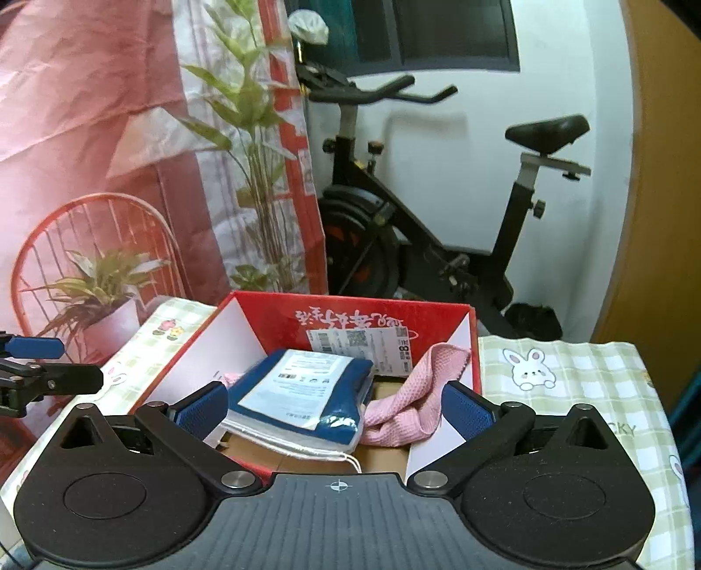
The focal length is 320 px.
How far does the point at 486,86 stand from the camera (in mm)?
855

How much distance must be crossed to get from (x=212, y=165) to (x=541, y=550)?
2.780 ft

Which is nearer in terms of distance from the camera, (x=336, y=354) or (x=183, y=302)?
(x=336, y=354)

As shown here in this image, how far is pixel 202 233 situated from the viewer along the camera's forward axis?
74.7cm

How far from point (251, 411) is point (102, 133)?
60.6 centimetres

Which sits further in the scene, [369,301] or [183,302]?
[183,302]

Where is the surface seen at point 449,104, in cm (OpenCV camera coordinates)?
(41.2, -72.8, 96.6)

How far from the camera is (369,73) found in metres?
1.155

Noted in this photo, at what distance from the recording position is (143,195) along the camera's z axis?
588 millimetres

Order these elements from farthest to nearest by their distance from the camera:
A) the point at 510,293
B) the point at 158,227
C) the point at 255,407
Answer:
the point at 510,293 → the point at 158,227 → the point at 255,407

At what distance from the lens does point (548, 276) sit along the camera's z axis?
1066mm

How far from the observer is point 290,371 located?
0.389 m

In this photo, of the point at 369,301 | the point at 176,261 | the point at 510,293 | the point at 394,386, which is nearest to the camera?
the point at 369,301

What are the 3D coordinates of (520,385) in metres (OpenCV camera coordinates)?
(0.253, 0.108, 0.389)

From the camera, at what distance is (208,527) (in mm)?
42

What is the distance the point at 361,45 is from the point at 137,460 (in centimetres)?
161.7

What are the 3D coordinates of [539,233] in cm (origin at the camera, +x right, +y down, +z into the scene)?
(75.1, -26.9, 101.0)

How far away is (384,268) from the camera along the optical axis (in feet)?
3.811

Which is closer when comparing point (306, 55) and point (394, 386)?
point (394, 386)

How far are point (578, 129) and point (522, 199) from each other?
0.271 meters

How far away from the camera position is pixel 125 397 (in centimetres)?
45.0

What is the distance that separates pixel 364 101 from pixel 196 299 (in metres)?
0.643

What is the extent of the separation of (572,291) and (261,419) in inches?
48.55
